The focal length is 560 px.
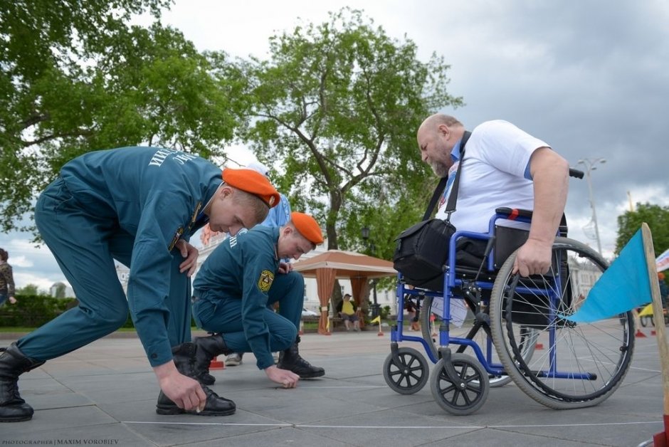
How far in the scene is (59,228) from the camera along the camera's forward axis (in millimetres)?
2459

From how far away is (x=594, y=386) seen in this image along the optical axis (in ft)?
9.80

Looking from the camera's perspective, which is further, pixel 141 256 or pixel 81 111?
pixel 81 111

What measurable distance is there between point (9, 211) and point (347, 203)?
13.0 m

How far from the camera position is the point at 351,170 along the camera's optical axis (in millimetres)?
24766

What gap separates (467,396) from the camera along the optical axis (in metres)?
2.49

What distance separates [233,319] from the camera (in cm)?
364

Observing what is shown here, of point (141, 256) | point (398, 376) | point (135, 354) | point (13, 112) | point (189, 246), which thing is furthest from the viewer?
point (13, 112)

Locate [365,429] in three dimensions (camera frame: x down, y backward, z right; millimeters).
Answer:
(797, -2150, 120)

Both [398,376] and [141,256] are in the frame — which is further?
[398,376]

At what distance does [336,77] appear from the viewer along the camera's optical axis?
23828 millimetres

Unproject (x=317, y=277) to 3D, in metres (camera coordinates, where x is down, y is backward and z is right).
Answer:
(1.65, -17.05, -0.53)

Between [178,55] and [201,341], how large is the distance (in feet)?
51.3

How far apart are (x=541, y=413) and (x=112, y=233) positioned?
212 cm

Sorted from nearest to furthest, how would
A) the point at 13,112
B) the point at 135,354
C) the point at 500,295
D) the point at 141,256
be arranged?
the point at 141,256, the point at 500,295, the point at 135,354, the point at 13,112

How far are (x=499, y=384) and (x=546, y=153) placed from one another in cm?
149

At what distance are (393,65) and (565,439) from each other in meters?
23.2

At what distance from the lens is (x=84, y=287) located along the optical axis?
2.41 m

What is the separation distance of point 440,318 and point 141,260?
154cm

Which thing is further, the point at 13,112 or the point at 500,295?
the point at 13,112

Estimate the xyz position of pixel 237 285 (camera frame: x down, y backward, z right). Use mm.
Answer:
(422, -3768, -658)

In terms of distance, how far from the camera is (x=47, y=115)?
1706cm

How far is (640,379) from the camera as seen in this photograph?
3.66 metres
